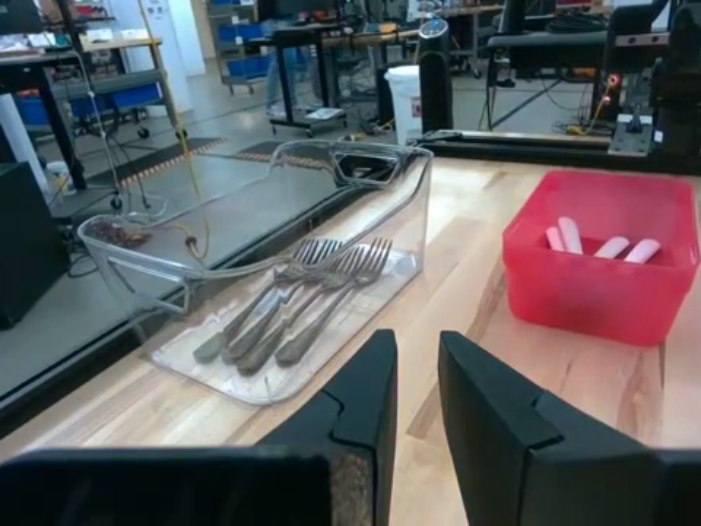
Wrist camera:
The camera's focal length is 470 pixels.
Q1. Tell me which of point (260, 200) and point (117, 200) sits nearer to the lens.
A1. Point (260, 200).

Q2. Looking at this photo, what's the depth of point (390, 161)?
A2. 67.1 cm.

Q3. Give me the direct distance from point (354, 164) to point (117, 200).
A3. 301.4 cm.

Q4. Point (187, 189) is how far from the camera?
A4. 348.9 cm.

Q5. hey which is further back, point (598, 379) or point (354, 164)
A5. Point (354, 164).

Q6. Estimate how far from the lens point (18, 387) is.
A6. 32.3 cm.

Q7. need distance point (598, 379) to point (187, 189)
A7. 351.6 cm.

